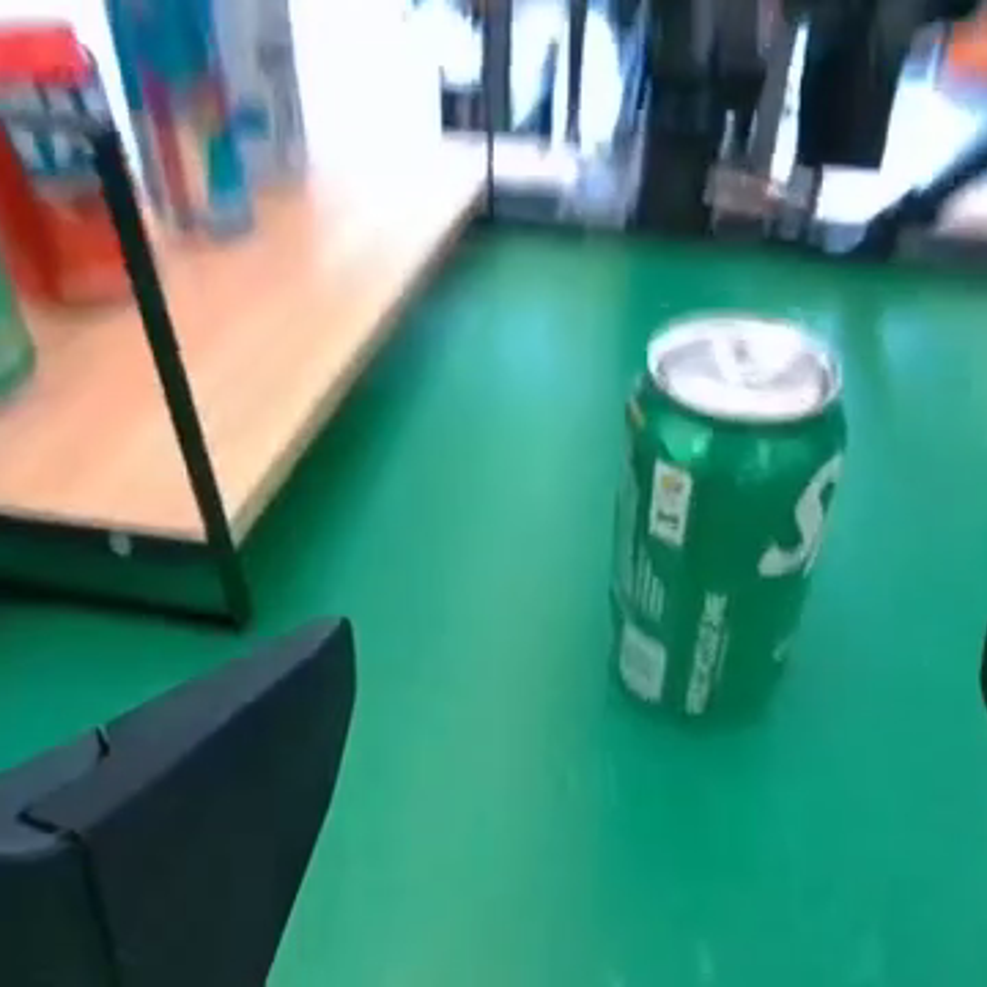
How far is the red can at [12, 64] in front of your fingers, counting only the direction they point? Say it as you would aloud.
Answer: twenty-nine centimetres
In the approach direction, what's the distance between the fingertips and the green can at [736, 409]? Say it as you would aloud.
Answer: thirteen centimetres
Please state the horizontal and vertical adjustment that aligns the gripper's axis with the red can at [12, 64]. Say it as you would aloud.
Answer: left by twenty-four centimetres, up by ten centimetres
